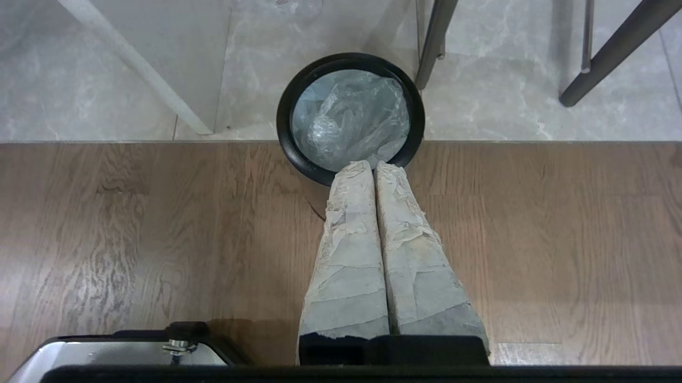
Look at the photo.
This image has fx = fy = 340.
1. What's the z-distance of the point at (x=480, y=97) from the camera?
roughly 85.5 cm
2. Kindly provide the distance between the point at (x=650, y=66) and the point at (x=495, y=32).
roughly 40.1 cm
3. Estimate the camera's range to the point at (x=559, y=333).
roughly 69.6 cm
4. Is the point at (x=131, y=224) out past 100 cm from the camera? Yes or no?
no
